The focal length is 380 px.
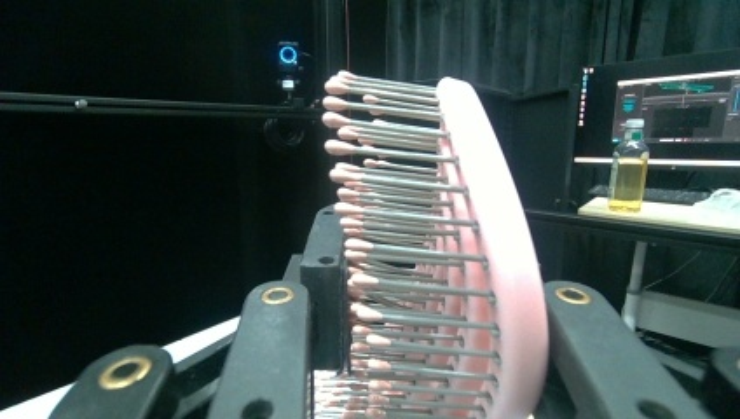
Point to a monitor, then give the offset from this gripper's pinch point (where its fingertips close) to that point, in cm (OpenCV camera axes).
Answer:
(674,109), offset (95.8, -32.9, 107.4)

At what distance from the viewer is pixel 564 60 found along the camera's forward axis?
5.615 ft

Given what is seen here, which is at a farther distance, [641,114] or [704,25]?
[704,25]

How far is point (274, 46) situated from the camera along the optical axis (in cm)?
127.4

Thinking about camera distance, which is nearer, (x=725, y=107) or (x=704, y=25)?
(x=725, y=107)

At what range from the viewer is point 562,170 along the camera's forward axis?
4.507ft

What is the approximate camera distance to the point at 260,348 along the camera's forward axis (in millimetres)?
62

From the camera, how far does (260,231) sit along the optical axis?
1358 millimetres

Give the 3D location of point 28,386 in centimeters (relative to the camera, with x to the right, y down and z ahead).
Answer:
(-84.5, 43.8, 93.9)

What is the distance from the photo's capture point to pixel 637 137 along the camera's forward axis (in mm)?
985

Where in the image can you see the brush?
[489, 254]

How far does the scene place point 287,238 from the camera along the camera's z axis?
56.66 inches

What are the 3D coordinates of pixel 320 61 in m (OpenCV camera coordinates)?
(-0.168, -0.521, 1.324)

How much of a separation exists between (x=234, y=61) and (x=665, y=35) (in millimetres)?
1640

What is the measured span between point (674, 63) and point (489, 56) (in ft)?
2.783

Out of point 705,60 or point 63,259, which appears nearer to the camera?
point 63,259

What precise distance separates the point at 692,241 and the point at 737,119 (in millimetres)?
611

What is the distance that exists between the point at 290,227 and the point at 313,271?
1.390m

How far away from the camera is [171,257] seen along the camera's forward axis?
1143 millimetres
